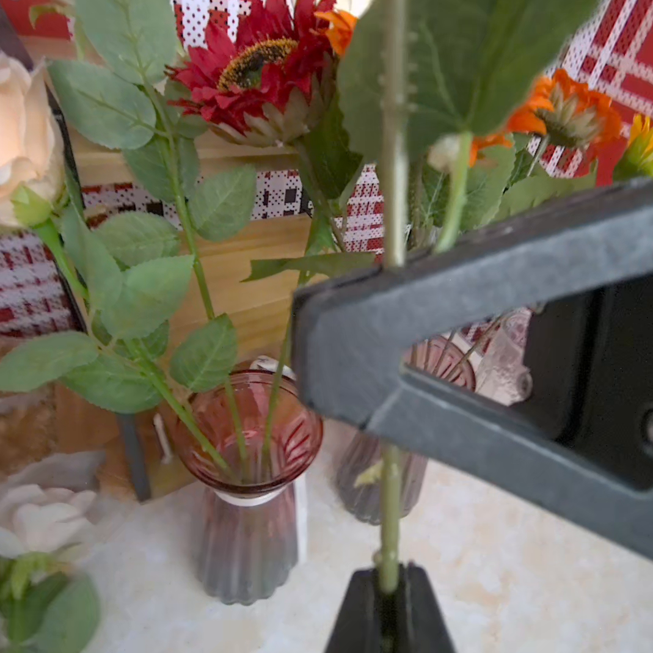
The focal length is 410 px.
Suppose someone rolled the green stem near (385, 568) directly at the plain ribbed vase near (247, 535). Would it head toward the right or left of the photo?
left
Suppose the image were accidentally flipped horizontally. Would the green stem near (385, 568) then show up to the left or right of the plain ribbed vase near (247, 535)?
left
If a portrait-mode effect kept the foreground crisp and blurred the background, which of the green stem near (385, 568) or the plain ribbed vase near (247, 535) would end up blurrier?
the plain ribbed vase
If the camera moved only as far as the plain ribbed vase near (247, 535) is away, would it still fall short of the green stem near (385, 568)?
no
